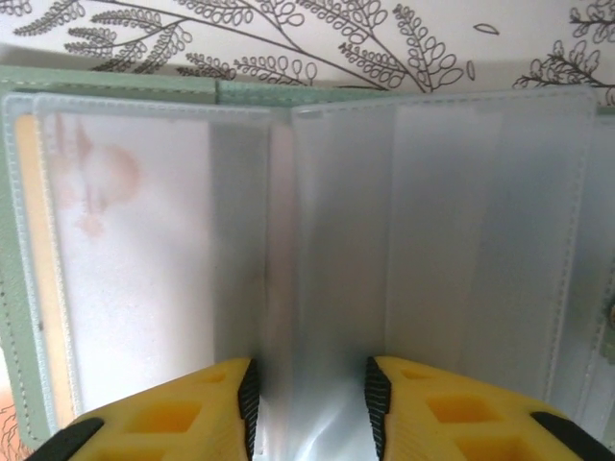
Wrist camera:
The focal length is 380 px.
Would a gripper entering from the left border of the photo reach the whole card holder at [115, 84] sooner than one entering from the right border?
A: no
B: yes
Answer: B: yes
Which way should the credit card at [125, 240] slide to reach the nearer side edge of the photo, right or left?
A: left
B: right
Answer: A: left
